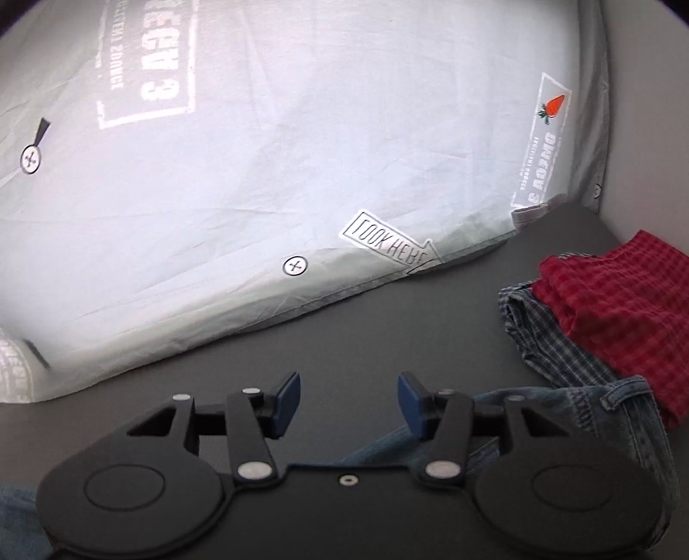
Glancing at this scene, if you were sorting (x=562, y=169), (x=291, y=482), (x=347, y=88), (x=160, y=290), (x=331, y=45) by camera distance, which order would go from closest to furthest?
(x=291, y=482) < (x=331, y=45) < (x=347, y=88) < (x=160, y=290) < (x=562, y=169)

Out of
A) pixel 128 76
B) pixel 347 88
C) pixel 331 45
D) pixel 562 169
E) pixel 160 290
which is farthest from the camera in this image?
pixel 562 169

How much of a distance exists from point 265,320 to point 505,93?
0.421m

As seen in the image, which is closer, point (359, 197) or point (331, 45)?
point (331, 45)

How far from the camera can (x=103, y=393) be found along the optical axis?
311mm

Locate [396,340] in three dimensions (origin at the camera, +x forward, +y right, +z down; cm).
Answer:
(34.2, 4.9, 4.5)

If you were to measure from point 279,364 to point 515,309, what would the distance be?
9.93 inches

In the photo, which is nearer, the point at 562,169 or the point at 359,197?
the point at 359,197

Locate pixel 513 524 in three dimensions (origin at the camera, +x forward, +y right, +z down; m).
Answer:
(0.038, 0.027, 0.037)

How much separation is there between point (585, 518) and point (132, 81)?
1.100 feet

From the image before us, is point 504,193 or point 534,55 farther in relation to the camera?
point 504,193

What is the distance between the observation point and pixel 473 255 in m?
0.438

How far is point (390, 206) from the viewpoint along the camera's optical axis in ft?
1.231

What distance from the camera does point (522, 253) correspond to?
41.8cm

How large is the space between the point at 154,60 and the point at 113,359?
0.351m

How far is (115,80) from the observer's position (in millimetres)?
161

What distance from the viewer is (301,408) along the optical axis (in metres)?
0.288

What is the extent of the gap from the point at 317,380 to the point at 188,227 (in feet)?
0.666

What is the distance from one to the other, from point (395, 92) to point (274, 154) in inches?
5.51

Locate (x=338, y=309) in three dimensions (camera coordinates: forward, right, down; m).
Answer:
(0.391, -0.015, 0.013)

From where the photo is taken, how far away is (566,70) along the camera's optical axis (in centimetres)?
30.3

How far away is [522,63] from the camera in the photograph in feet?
0.943

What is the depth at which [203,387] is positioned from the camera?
0.316m
